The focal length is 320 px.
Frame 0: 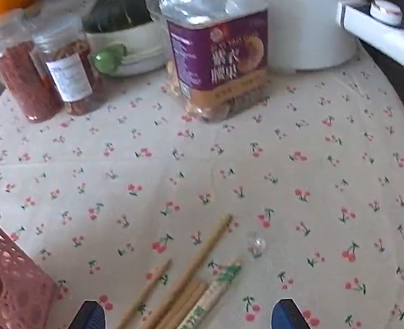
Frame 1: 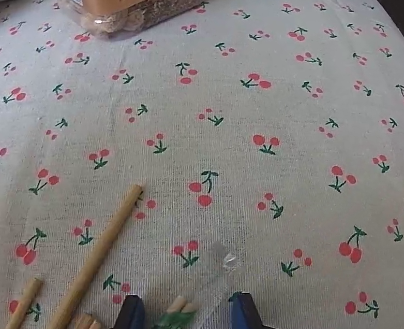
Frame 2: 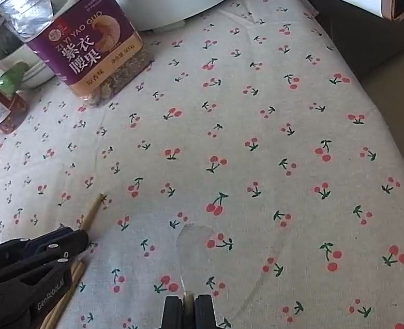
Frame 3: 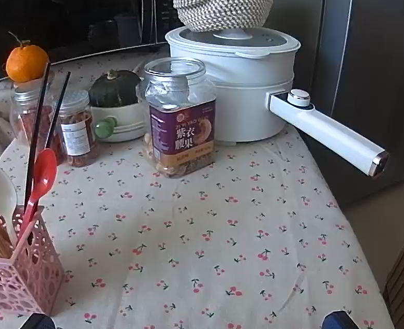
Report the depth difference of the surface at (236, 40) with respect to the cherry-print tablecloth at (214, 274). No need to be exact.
17 cm
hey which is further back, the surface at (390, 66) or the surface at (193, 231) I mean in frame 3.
the surface at (390, 66)
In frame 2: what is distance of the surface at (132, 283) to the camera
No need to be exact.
21 cm
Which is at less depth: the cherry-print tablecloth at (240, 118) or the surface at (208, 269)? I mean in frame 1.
the surface at (208, 269)
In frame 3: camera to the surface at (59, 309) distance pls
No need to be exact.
29 cm
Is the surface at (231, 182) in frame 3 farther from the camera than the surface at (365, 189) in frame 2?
yes
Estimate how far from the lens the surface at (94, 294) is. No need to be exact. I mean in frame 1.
12 cm
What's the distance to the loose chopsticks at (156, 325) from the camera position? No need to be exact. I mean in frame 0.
20 cm
